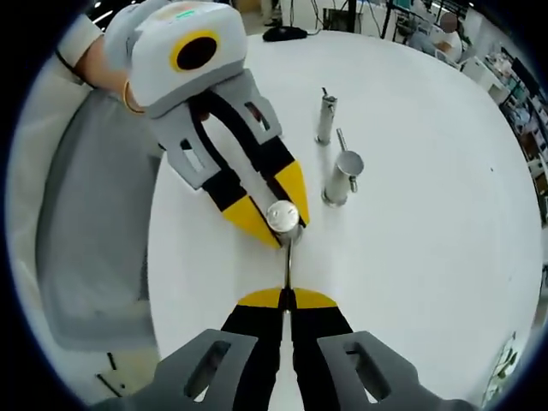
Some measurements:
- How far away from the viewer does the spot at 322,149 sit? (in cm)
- 18.9 centimeters
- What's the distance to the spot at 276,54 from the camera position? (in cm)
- 27.0 centimeters
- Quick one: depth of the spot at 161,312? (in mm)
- 150 millimeters
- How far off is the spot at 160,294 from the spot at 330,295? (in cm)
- 18.4 centimeters
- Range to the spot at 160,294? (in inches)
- 6.2 inches
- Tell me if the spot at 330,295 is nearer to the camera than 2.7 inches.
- no
